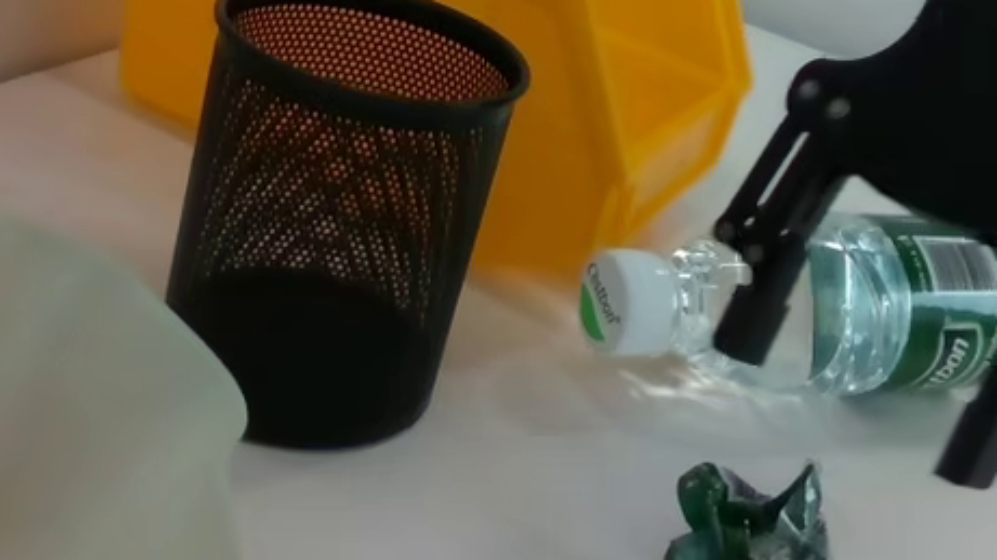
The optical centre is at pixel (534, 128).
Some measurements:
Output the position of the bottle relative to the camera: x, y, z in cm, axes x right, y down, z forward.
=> (11.5, 5.6, 41.3)
